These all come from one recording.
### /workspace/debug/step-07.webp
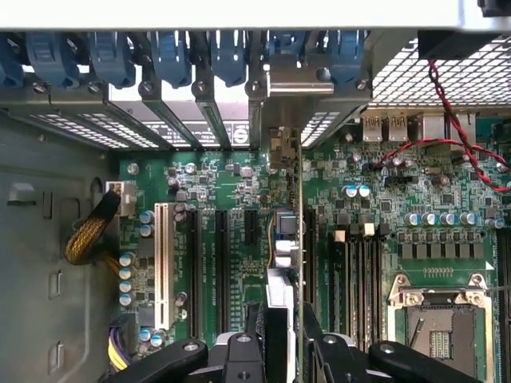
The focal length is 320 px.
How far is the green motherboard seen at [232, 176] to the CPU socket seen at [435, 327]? Roughly 18.4 centimeters in a straight line.
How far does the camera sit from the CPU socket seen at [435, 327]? 22.5 centimeters from the camera.
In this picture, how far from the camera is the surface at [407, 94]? The camera is 17.6 centimeters from the surface at [407, 94].
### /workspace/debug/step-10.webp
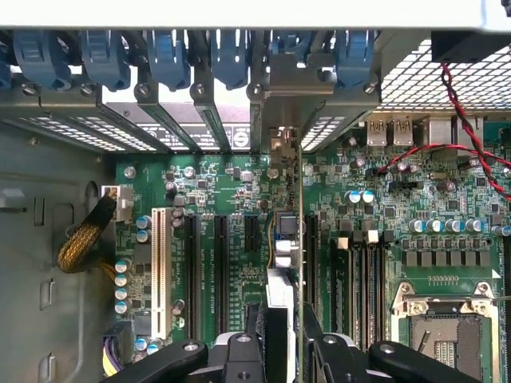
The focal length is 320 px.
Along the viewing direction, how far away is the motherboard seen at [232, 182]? Around 22.3 centimeters.
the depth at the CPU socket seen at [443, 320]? Roughly 21.9 centimeters from the viewpoint.
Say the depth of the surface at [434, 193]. The surface at [434, 193] sits about 22.4 centimeters away.
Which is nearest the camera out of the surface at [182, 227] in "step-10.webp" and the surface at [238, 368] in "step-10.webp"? That would be the surface at [238, 368] in "step-10.webp".
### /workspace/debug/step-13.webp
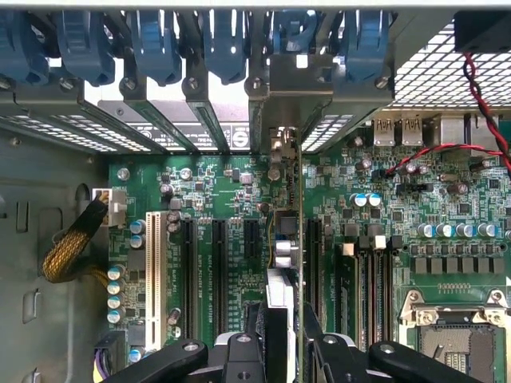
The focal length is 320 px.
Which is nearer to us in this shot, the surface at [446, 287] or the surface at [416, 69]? The surface at [416, 69].
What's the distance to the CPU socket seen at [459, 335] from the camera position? Looks like 20.7 centimeters.
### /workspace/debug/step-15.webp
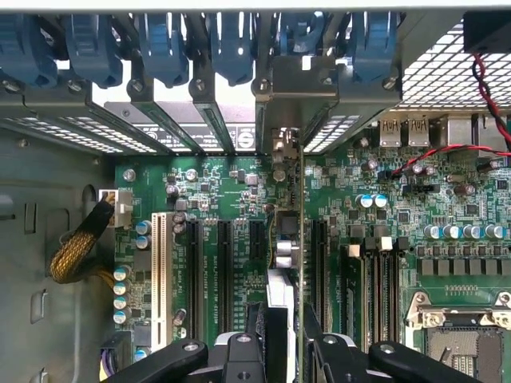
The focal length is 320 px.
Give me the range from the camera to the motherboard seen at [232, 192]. About 21.2 centimeters.
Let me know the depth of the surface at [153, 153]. 20.3 centimeters.
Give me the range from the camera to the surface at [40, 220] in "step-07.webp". 15.5 centimeters or so.
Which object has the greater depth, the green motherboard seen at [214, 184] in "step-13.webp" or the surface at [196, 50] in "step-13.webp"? the green motherboard seen at [214, 184] in "step-13.webp"
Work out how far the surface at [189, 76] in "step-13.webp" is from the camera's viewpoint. Roughly 10.1 centimeters from the viewpoint.
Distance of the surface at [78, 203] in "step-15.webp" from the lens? Approximately 18.3 centimeters.
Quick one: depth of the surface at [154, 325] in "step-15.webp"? Maybe 19.6 centimeters.
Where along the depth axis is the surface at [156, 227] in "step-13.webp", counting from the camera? The depth is 19.7 centimeters.
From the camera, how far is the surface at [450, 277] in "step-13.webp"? That's 21.0 centimeters.
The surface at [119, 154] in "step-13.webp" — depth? It's about 20.9 centimeters away.
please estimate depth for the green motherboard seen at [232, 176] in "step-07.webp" I'd say 23.0 centimeters.
